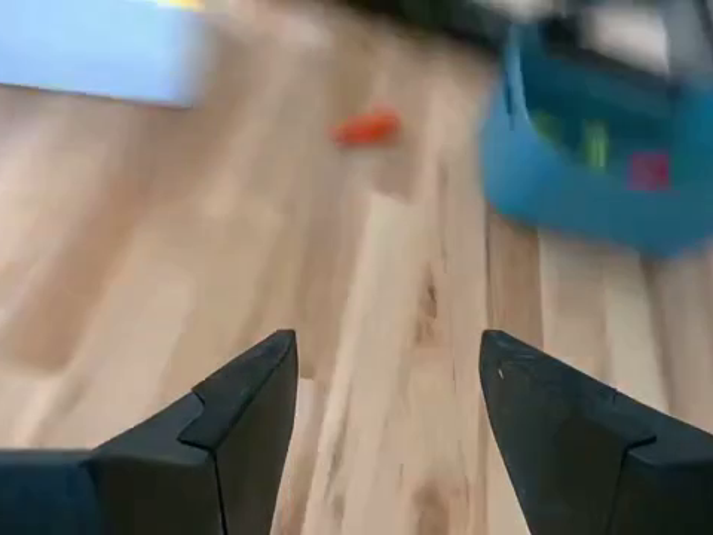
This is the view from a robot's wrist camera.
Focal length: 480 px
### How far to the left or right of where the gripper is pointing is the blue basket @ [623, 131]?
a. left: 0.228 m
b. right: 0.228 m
b

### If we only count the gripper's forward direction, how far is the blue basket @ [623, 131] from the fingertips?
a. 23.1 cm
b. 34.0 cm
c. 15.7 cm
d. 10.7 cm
b

